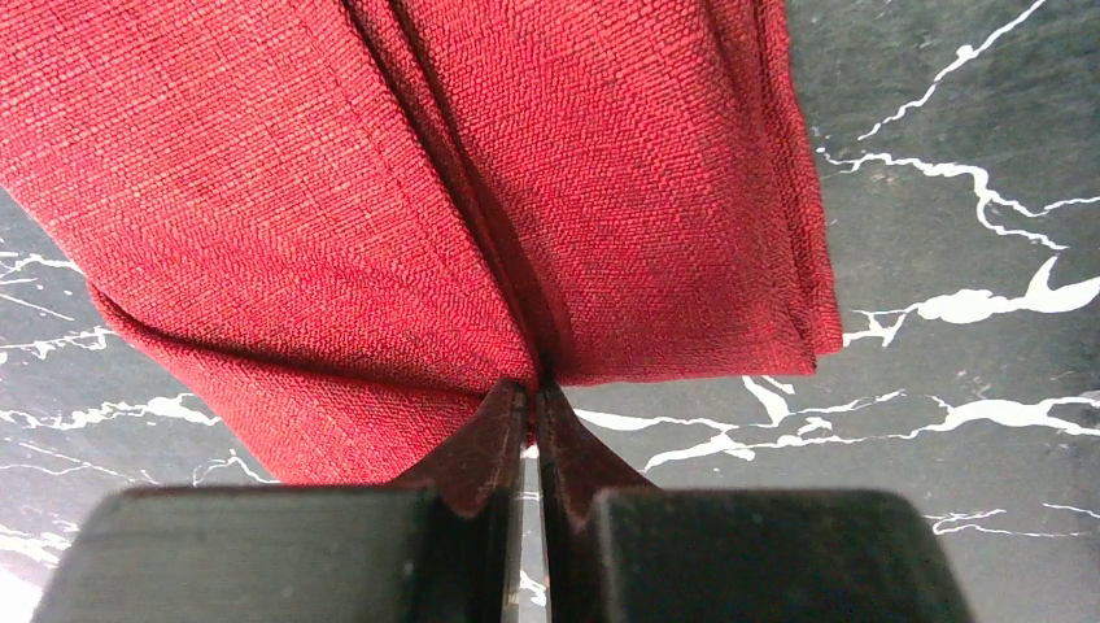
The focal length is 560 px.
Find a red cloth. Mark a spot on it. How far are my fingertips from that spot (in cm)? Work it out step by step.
Where the fingertips would meet: at (530, 383), depth ≈ 14.9 cm
Red cloth: at (387, 201), depth ≈ 11.2 cm
Ahead = object depth - fingertip depth = 11.2 - 14.9 = -3.7 cm
Right of the fingertips ≈ -2.8 cm
Down from the fingertips ≈ -4.1 cm
Straight-line distance = sqrt(ahead^2 + right^2 + down^2) = sqrt((-3.7)^2 + (-2.8)^2 + (-4.1)^2) = 6.2 cm
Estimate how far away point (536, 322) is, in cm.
12.9
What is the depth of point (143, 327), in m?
0.14
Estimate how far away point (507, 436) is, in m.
0.10
